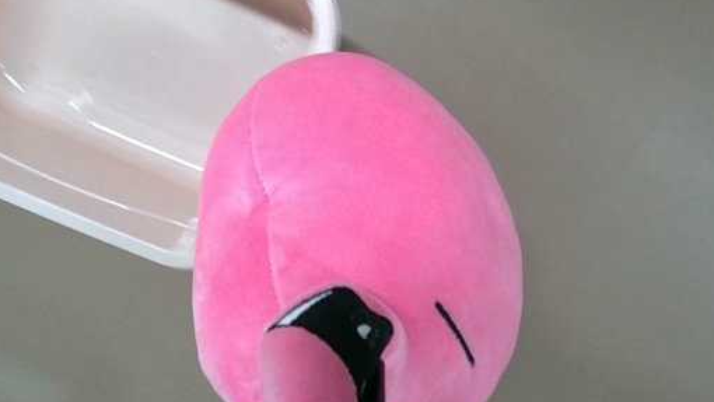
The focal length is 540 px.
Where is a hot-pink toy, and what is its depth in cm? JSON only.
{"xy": [357, 241], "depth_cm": 18.2}
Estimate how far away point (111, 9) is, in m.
0.49
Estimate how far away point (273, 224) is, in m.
0.19
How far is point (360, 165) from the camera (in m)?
0.20
